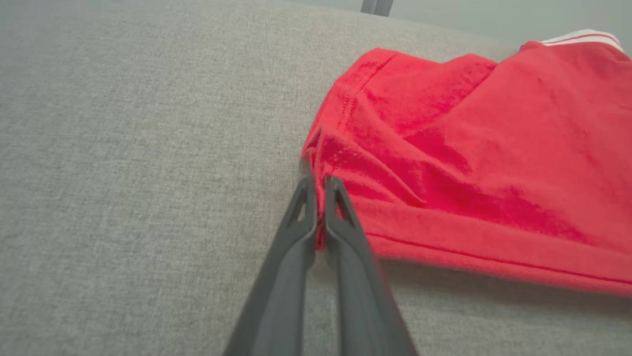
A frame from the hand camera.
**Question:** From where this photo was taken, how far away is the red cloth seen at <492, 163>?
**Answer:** around 6.6 inches

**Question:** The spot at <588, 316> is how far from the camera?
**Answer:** around 5.2 inches

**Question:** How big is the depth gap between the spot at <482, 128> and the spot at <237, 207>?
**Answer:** around 1.9 inches

